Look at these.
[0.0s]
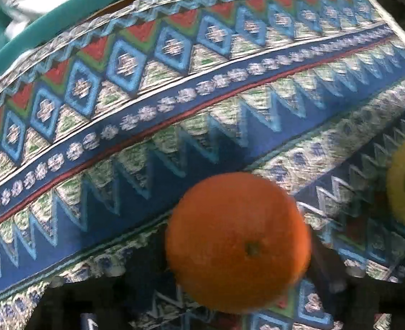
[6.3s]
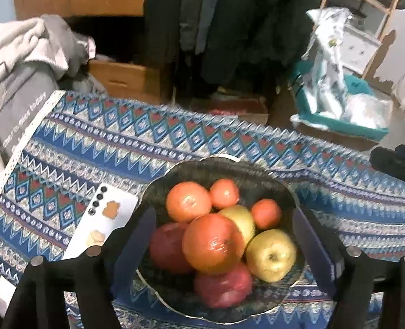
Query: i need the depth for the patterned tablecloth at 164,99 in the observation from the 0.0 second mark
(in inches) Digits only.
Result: 5.6
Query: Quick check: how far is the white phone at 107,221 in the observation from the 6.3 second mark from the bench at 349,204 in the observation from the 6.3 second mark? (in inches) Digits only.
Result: 17.1
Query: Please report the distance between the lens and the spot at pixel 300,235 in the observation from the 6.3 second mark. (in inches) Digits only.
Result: 3.8
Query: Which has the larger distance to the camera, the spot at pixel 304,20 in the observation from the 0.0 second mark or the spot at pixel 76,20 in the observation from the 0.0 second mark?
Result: spot at pixel 76,20 in the observation from the 0.0 second mark
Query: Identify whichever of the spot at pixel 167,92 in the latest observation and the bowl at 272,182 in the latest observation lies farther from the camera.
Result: spot at pixel 167,92 in the latest observation
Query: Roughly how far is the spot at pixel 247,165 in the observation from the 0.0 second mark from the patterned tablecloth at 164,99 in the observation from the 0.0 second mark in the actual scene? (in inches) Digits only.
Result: 2.8
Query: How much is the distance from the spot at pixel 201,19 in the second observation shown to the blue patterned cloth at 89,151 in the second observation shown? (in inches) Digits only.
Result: 15.8
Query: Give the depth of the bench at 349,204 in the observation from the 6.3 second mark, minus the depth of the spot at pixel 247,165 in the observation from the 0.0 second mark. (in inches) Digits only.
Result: 8.6
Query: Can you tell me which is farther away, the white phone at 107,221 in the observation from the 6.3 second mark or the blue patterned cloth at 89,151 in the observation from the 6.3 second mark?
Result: blue patterned cloth
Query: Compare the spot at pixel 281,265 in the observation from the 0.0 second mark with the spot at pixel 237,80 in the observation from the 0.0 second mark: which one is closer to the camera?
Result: spot at pixel 281,265 in the observation from the 0.0 second mark
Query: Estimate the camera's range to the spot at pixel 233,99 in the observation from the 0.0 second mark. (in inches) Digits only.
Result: 5.8
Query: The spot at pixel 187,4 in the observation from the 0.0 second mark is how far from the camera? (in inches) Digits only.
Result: 5.8
